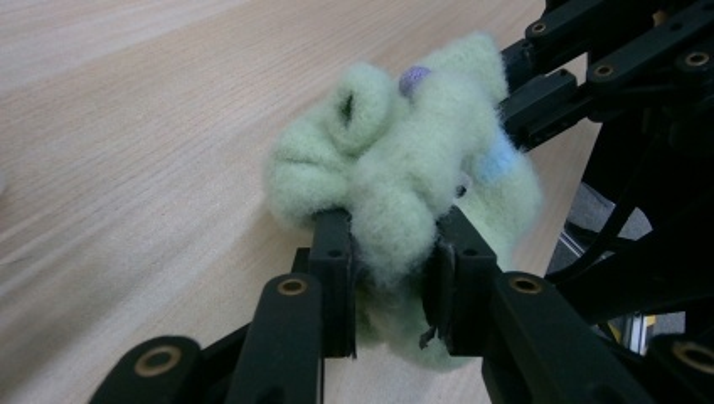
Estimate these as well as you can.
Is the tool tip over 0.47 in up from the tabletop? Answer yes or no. yes
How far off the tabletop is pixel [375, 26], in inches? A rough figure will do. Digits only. 0
